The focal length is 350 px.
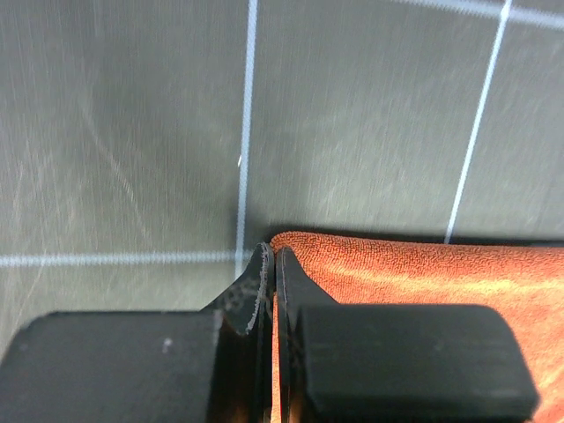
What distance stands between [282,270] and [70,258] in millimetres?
87

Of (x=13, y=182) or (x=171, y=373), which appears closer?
(x=171, y=373)

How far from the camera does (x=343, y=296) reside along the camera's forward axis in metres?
0.163

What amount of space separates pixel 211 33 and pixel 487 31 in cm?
11.3

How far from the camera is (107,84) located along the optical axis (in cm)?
11.9

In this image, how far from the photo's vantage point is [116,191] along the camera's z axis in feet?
0.431

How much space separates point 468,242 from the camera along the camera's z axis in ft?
0.582

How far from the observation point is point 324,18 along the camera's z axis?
12.7 cm

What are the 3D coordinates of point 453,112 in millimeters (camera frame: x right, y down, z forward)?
(75, -45, 151)

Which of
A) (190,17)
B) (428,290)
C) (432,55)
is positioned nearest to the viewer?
(190,17)

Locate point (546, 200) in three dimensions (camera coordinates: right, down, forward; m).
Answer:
(0.138, -0.007, 0.179)

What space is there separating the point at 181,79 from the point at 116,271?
8.1cm

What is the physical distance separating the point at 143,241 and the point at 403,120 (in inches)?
4.71

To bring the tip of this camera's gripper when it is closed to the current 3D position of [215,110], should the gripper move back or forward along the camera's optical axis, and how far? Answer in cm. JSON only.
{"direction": "back", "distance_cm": 2.0}

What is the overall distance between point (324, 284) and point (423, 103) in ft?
0.295

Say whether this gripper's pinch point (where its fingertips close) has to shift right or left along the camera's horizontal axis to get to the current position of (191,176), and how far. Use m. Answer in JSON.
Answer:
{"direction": "left", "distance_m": 0.032}

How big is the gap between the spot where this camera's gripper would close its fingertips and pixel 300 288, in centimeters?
5.4

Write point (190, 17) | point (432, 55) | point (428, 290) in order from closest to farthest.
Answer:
point (190, 17) < point (432, 55) < point (428, 290)

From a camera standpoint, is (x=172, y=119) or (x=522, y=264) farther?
(x=522, y=264)

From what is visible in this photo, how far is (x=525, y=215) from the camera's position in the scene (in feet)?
0.589

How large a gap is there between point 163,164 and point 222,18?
57 mm

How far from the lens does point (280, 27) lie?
0.125 meters

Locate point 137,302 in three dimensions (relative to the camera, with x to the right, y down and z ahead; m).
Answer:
(-0.063, 0.038, 0.148)

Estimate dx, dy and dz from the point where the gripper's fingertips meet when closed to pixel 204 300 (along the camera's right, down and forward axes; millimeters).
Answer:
(-32, 21, 5)

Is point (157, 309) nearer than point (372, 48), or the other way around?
point (372, 48)

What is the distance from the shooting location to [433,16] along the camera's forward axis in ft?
0.445

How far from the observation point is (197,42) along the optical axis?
12.1 centimetres
